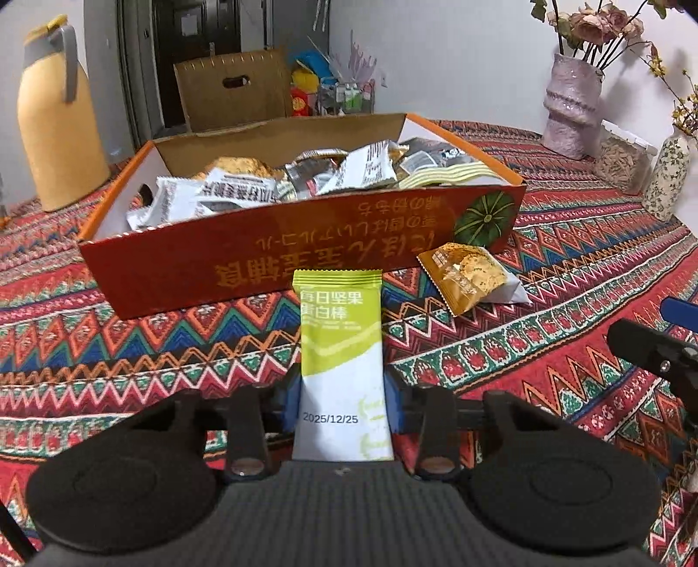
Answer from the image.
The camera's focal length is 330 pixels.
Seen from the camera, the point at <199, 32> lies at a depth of 296.9 centimeters.
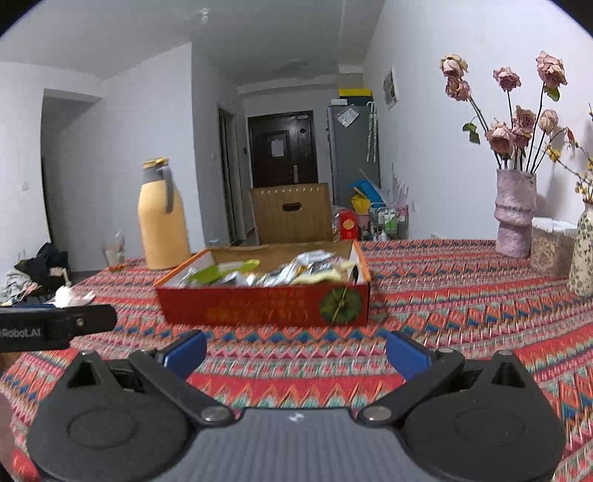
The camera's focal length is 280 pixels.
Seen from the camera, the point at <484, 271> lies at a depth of 52.1 centimeters.
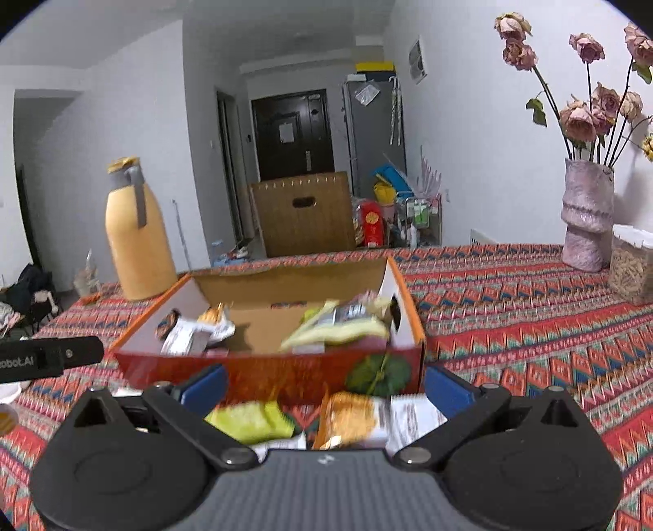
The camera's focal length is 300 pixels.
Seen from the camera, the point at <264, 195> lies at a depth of 113.4 centimeters.
